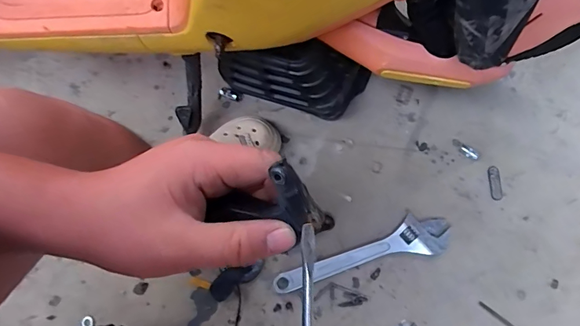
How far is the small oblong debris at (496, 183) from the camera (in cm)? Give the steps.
Edges: (491, 165), (498, 200)
Actual span parallel to the image plane ≈ 7.4 cm
Apparent span = √((498 - 491)² + (200 - 165)²) = 36 px
Focal length ≈ 400 px
Distance = focal length · actual span / apparent span = 400 · 7.4 / 36 = 82.2 cm
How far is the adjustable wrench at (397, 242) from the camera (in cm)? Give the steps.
Edges: (275, 277), (449, 232)
Actual span parallel to the image plane ≈ 35.0 cm
Apparent span = √((449 - 275)² + (277 - 232)²) = 180 px
Distance = focal length · actual span / apparent span = 400 · 35.0 / 180 = 77.8 cm
